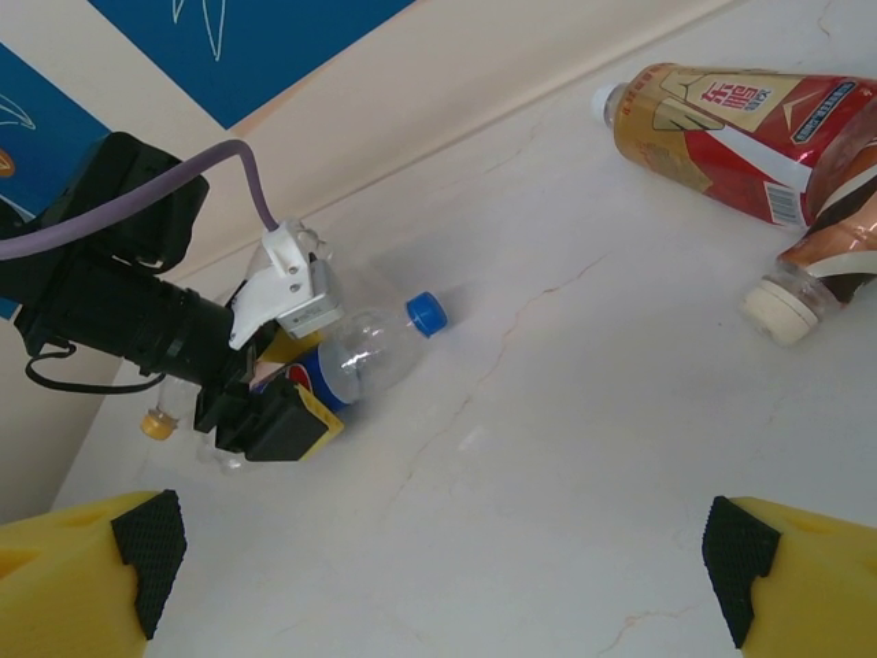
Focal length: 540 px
Q: If the camera pans right, does the white cap at x=772, y=307 leave the frame earlier or later than whatever is at the centre right now?
A: later
Q: A hand reaching in from which edge of the photo is more likely to knock the white cap at x=772, y=307, left or right?
A: right
Q: Of two statements, 'the bottle at x=765, y=143 is left of the centre' and 'the bottle at x=765, y=143 is right of the centre', which is true, the second or the first?
A: the second
